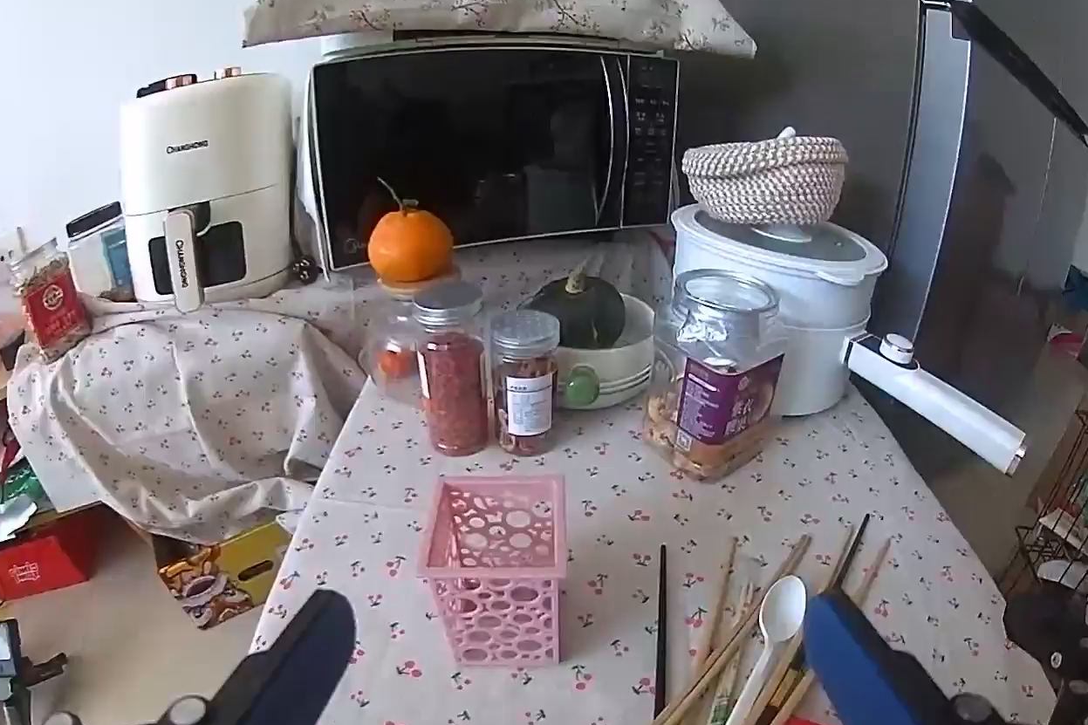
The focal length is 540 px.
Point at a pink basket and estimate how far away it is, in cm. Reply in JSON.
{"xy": [496, 536], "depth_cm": 33.6}
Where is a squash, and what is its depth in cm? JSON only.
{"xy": [408, 244], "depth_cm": 45.5}
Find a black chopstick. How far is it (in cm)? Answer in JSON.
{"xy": [660, 638], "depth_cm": 33.5}
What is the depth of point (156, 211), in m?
0.43
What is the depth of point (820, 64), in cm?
53.6
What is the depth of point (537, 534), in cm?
33.7
